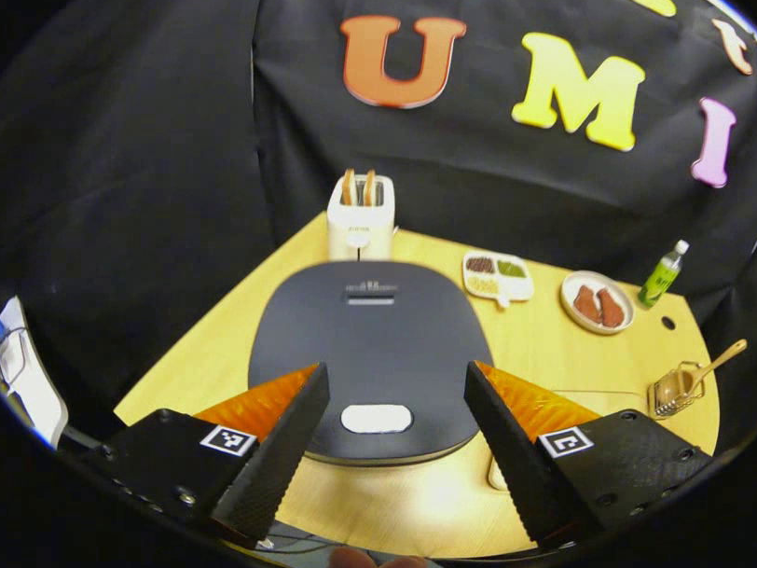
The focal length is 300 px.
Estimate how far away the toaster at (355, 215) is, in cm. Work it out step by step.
Real span ≈ 11.4 cm
Edges: (327, 215), (394, 215)
Span in the image = 394 - 327 = 67 px
Depth = focal length × real span / span in the image = 300 × 11.4 / 67 = 51.0 cm
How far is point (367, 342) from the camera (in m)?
0.22
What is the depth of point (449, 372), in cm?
20.4
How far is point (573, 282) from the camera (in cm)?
58.5
